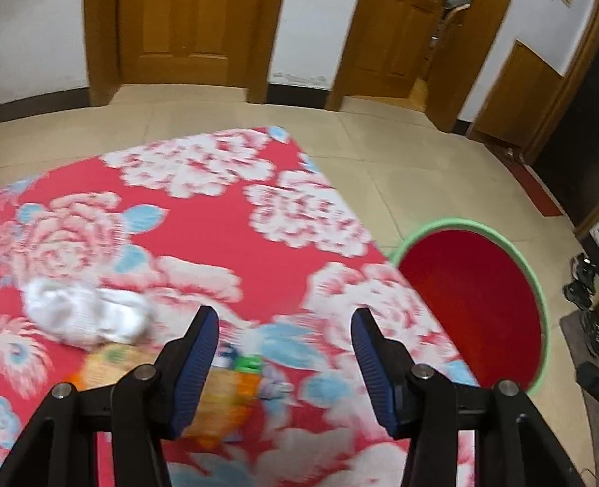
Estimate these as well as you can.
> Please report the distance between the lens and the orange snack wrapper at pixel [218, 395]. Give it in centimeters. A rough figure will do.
13
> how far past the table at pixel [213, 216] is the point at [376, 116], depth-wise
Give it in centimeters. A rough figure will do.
148
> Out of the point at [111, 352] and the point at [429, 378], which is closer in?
point at [429, 378]
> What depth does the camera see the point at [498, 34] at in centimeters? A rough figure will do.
127
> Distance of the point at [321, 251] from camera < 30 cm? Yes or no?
Yes
